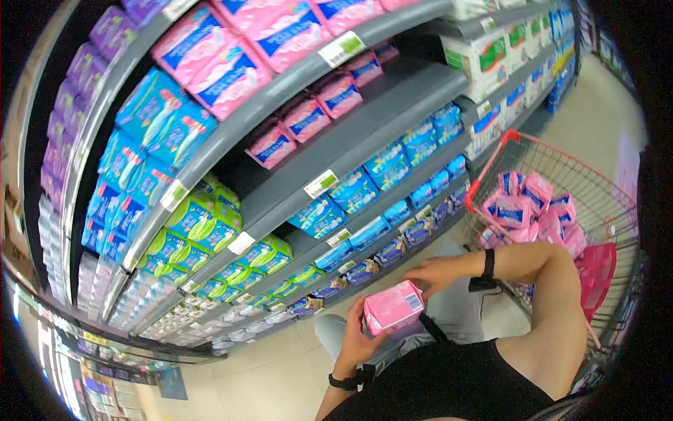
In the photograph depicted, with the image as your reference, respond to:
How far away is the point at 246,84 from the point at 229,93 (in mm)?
34

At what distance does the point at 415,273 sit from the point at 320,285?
630 mm

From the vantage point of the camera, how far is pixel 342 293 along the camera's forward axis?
1.06 m

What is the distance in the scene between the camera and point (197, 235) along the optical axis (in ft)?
1.62

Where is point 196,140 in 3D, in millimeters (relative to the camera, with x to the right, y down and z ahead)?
(-242, -115, 343)

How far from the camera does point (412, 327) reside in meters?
0.53

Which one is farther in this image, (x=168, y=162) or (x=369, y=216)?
(x=369, y=216)

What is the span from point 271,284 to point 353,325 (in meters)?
0.52

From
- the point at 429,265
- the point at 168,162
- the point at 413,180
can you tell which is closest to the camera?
the point at 168,162

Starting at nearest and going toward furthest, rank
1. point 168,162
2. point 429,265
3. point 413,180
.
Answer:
point 168,162 < point 429,265 < point 413,180

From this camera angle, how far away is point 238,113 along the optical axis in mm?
348

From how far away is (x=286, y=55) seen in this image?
12.07 inches

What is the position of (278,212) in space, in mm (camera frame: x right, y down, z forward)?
(-118, 29, 543)

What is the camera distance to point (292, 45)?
293mm

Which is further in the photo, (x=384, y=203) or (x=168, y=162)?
(x=384, y=203)

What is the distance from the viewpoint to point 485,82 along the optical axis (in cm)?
46.9

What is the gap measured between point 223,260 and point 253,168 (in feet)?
0.99

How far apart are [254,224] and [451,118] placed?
69.6 cm

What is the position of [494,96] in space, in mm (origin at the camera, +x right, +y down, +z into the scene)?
(624, -387, 534)

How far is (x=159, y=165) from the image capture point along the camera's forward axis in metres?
0.33

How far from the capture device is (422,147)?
0.62m

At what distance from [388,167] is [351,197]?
14.6cm

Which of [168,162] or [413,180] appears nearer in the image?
[168,162]
